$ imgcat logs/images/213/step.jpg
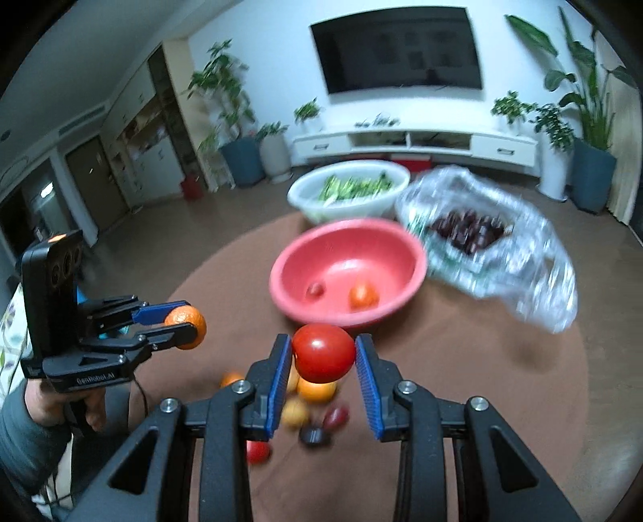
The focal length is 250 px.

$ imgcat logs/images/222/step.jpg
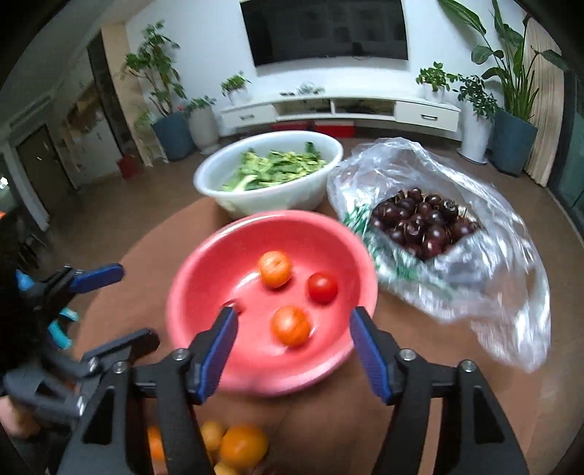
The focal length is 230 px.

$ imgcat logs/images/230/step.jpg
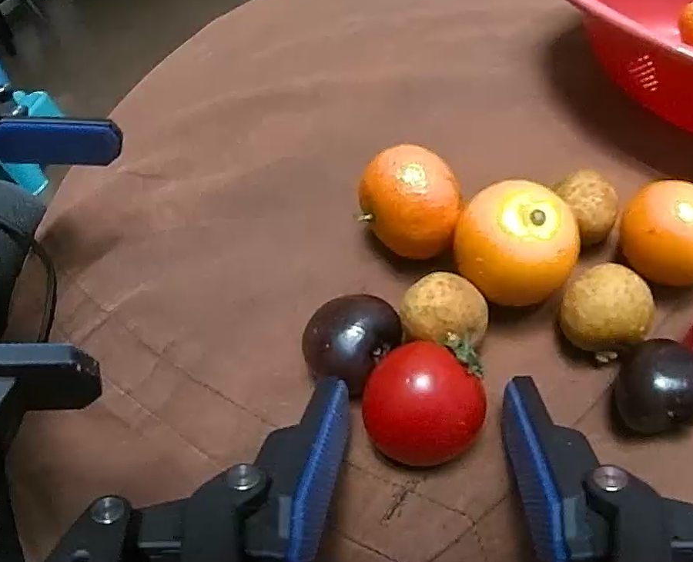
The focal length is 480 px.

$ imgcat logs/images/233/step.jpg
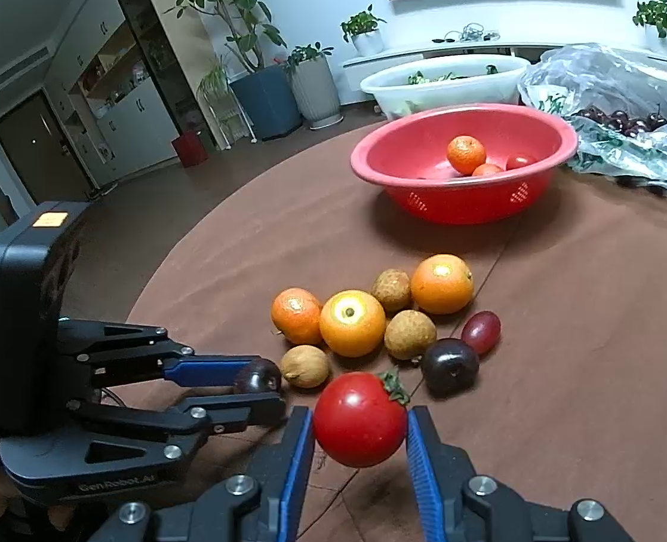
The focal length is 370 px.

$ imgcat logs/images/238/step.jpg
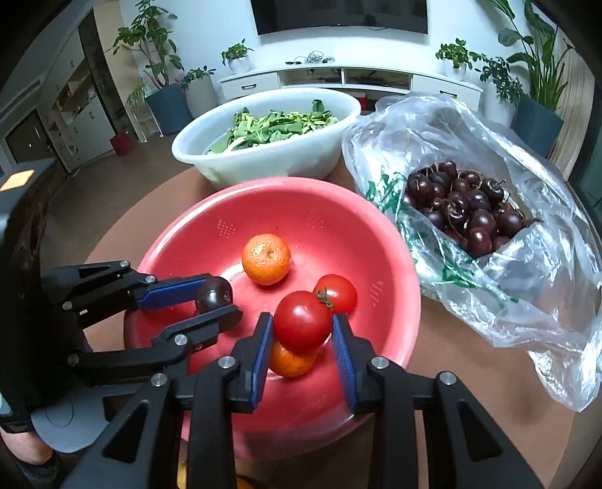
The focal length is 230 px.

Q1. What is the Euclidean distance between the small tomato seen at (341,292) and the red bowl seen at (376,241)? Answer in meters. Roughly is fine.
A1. 0.04 metres

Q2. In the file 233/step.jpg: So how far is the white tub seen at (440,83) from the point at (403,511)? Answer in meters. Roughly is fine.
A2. 0.39 metres

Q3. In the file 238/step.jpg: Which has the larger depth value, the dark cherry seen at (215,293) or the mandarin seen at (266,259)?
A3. the mandarin

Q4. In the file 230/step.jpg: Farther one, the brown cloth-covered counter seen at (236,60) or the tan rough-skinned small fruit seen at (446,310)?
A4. the brown cloth-covered counter

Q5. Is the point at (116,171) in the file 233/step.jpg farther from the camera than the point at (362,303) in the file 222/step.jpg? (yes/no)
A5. yes

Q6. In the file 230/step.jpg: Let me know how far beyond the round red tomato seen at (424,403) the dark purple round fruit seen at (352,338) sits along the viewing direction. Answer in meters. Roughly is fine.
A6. 0.02 metres

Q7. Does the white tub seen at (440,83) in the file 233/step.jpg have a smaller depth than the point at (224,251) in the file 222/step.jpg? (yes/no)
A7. no

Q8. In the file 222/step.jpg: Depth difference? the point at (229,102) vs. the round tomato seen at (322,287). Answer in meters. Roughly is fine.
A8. 1.58 metres

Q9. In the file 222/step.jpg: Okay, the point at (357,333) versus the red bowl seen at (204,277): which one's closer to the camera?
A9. the point at (357,333)

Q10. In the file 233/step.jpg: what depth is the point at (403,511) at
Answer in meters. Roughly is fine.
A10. 0.13 metres

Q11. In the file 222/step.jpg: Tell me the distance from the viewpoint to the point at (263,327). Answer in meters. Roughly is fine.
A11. 0.22 metres

